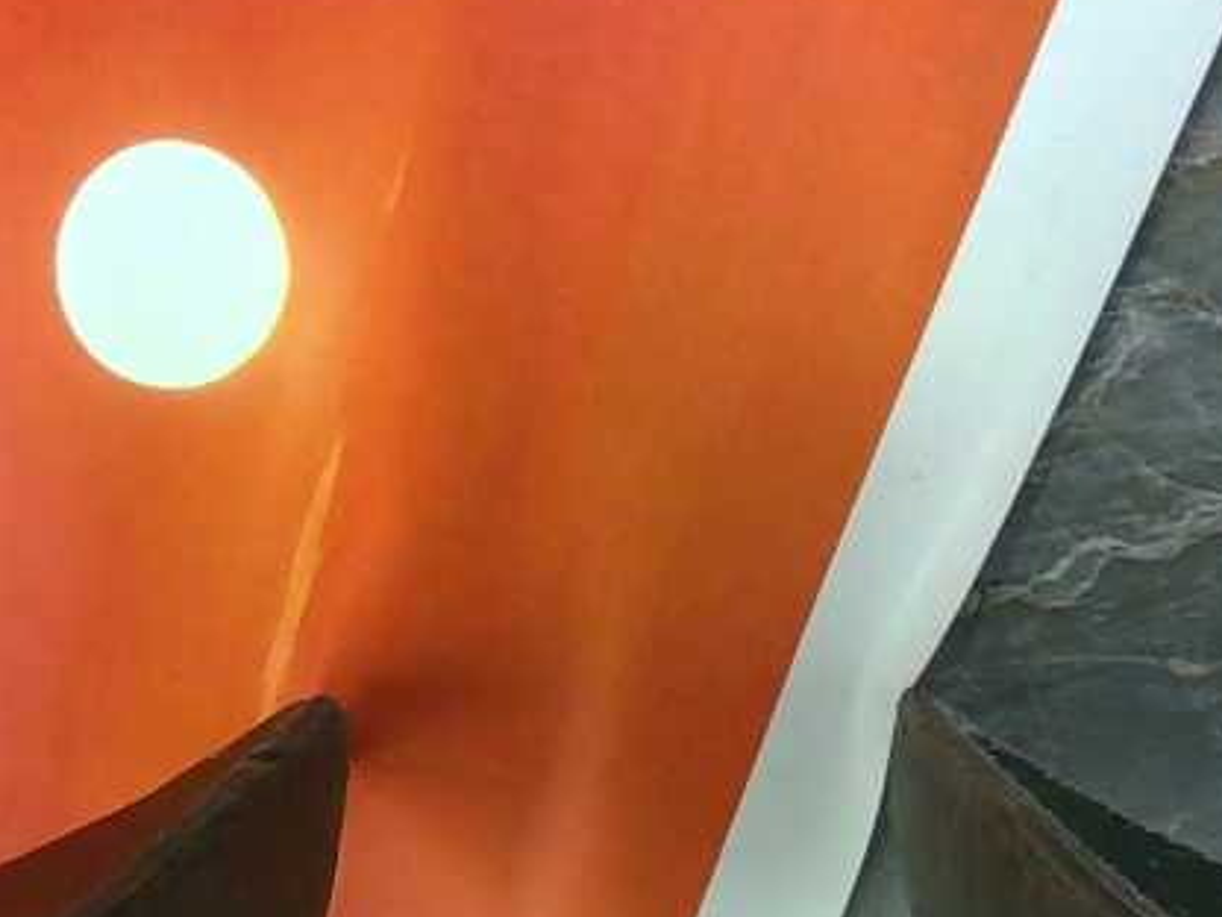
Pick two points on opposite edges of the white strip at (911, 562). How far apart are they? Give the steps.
Physical span ≈ 1.6 cm
Endpoints: (843, 533), (968, 587)
Span in the image = sqrt((968 - 843)^2 + (587 - 533)^2) = 136 px
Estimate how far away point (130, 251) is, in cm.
16.0
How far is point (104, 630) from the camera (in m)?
0.17
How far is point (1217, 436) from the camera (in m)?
0.14
